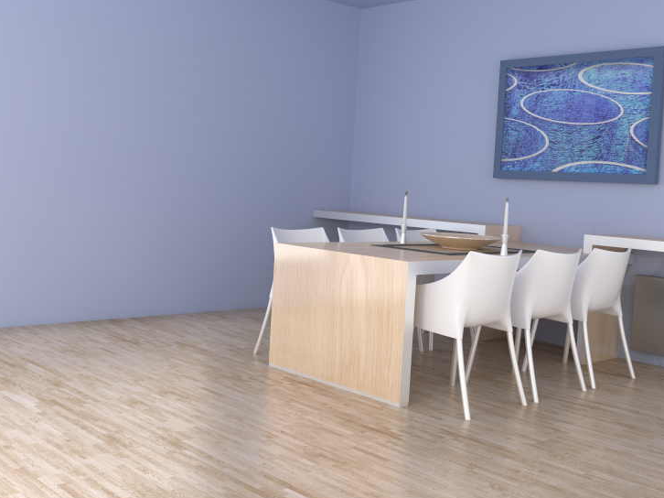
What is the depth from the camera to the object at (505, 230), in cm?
466.9
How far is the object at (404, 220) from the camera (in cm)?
524.0
